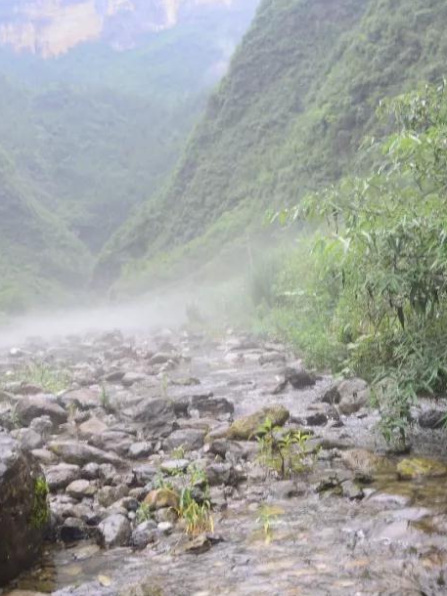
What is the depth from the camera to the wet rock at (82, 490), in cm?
556.2
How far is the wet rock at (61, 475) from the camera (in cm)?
584.0
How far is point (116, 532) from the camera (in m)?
4.68
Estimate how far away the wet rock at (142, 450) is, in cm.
695.3
